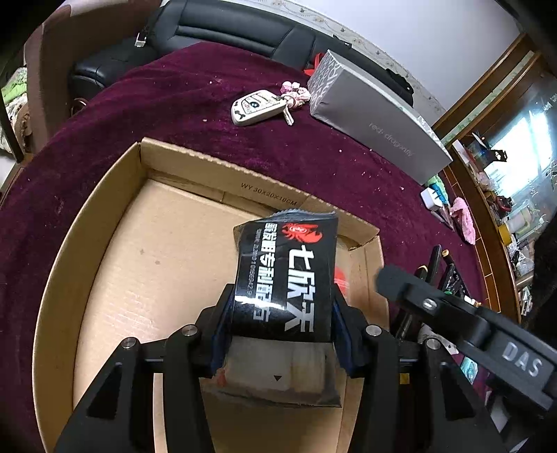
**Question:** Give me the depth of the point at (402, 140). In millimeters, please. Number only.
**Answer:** 293

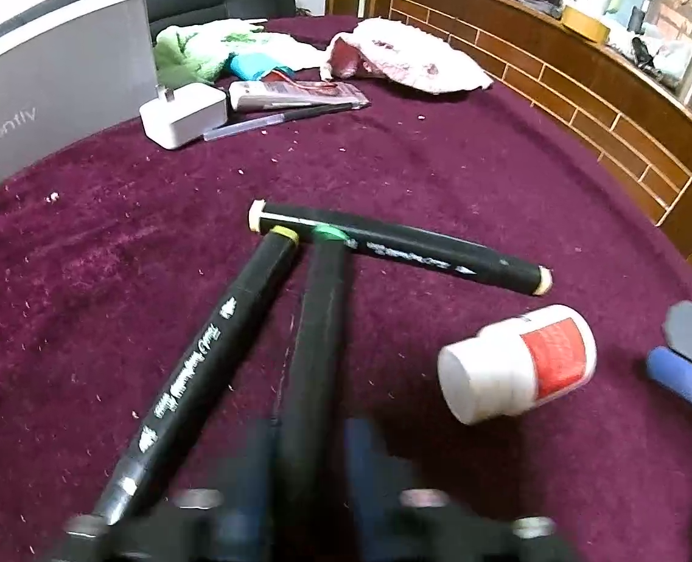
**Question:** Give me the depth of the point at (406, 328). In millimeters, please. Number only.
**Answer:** 150

